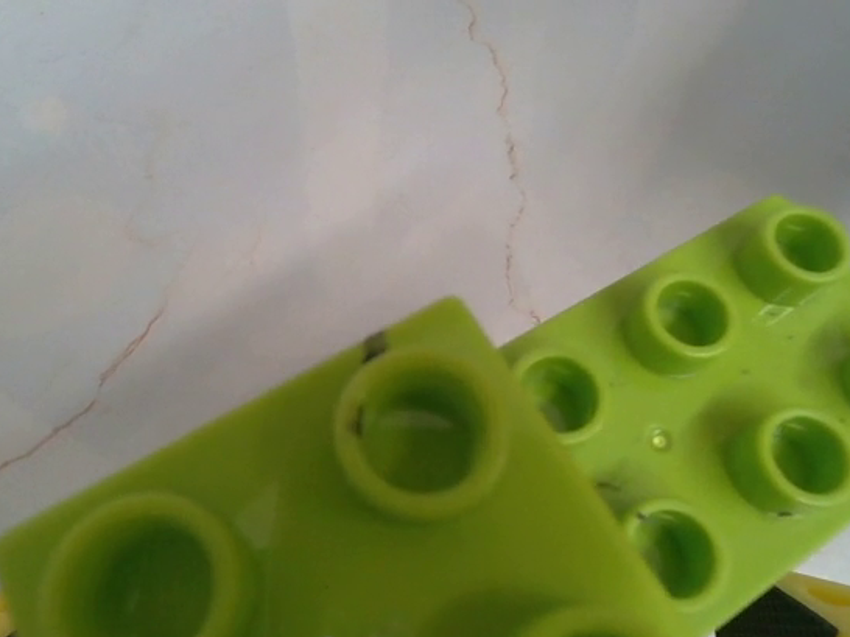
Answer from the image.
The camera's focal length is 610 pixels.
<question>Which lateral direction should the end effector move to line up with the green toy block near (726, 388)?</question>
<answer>right</answer>
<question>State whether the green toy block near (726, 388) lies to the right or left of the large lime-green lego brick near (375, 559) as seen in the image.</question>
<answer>right</answer>
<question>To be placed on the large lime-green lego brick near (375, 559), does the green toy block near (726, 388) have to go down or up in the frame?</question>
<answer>down</answer>
